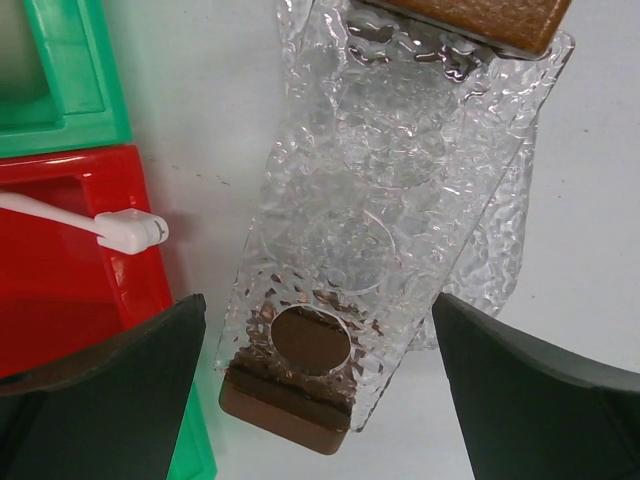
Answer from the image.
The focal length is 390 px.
viewer distance to the spot at pixel x=567, y=362 (m): 0.080
front-most of the spot at pixel x=115, y=245, the spot at pixel x=187, y=119: spot at pixel x=115, y=245
the spot at pixel x=168, y=73 z distance from camera (m): 0.204
range the spot at pixel x=187, y=119 to the spot at pixel x=190, y=275 (m): 0.097
less depth (the spot at pixel x=63, y=450 vs the spot at pixel x=240, y=191): spot at pixel x=63, y=450
depth at the spot at pixel x=190, y=275 (m): 0.252
